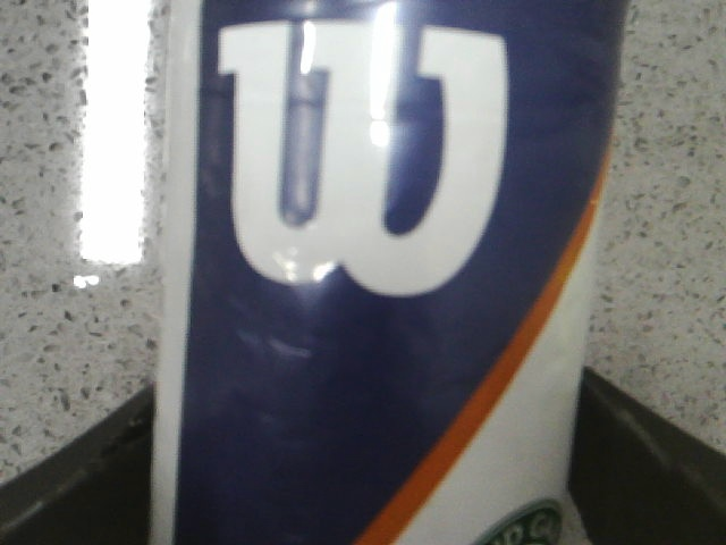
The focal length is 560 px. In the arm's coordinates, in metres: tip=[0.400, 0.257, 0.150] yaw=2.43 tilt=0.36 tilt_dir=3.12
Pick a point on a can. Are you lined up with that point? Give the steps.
Can: pixel (387, 165)
Going straight down, the gripper lands at: (373, 412)
Gap right in the image ≈ -0.011 m, ignoring height (the point only appears right of the landing spot because of the viewpoint)
Gap up in the image ≈ 0.049 m
Image right, in the arm's axes = (cos(yaw), sin(yaw)) = (cos(2.43), sin(2.43)) = (-0.757, 0.653)
Image up, in the arm's axes = (-sin(yaw), cos(yaw)) = (-0.653, -0.757)
Move = gap right × image right + gap up × image up = -0.011 × (-0.757, 0.653) + 0.049 × (-0.653, -0.757) = (-0.024, -0.044) m
New position = tip + move = (0.400, 0.257) + (-0.024, -0.044) = (0.376, 0.213) m
Distance to move = √((-0.024)² + (-0.044)²) = 0.050 m
Lined up (within 0.02 m)? 0.050 ≥ 0.02, so no
